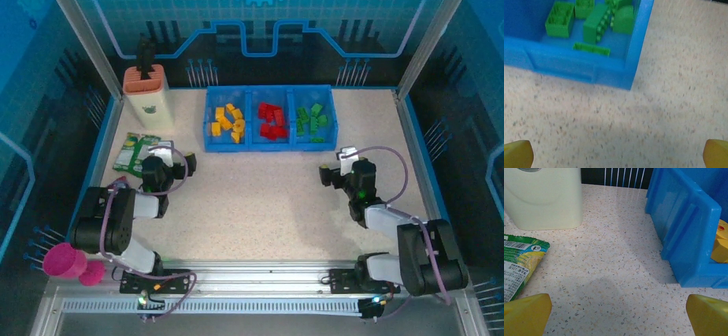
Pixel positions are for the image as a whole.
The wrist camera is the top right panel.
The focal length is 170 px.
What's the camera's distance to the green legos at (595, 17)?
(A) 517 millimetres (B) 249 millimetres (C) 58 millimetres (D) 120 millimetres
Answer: (B) 249 millimetres
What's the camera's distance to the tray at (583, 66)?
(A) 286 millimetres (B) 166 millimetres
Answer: (B) 166 millimetres
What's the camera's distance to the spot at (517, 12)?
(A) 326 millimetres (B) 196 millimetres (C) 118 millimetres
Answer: (B) 196 millimetres
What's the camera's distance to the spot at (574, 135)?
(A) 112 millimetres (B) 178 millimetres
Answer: (B) 178 millimetres
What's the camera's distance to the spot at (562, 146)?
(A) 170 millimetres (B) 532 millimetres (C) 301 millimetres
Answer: (A) 170 millimetres
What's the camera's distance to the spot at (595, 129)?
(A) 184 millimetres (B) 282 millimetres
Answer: (A) 184 millimetres
